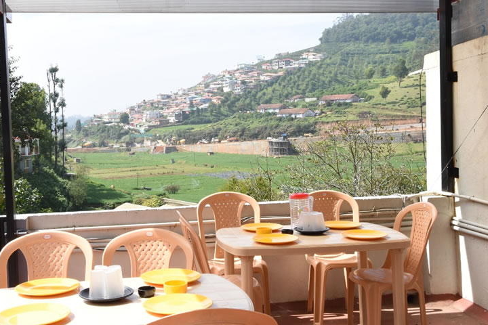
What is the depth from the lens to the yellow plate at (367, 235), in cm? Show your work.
Opposite edges: (342, 234), (387, 234)
Physical size parallel to the image plane ~ 26.9 cm
Apparent size = 387 - 342 = 45 px
Focal length ~ 550 px
Distance from the camera = focal length * physical size / apparent size = 550 * 26.9 / 45 = 328.8 cm
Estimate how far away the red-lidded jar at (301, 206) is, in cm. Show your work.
Opposite edges: (294, 192), (294, 228)
Physical size parallel to the image plane ~ 24.7 cm
Apparent size = 228 - 192 = 36 px
Distance from the camera = focal length * physical size / apparent size = 550 * 24.7 / 36 = 377.4 cm
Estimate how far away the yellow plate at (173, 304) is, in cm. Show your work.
Opposite edges: (143, 308), (212, 300)
Physical size parallel to the image plane ~ 26.1 cm
Apparent size = sqrt((212 - 143)**2 + (308 - 300)**2) = 69 px
Distance from the camera = focal length * physical size / apparent size = 550 * 26.1 / 69 = 208.0 cm
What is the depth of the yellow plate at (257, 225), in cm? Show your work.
Opposite edges: (241, 227), (282, 226)
Physical size parallel to the image plane ~ 28.2 cm
Apparent size = sqrt((282 - 241)**2 + (227 - 226)**2) = 41 px
Distance from the camera = focal length * physical size / apparent size = 550 * 28.2 / 41 = 378.3 cm
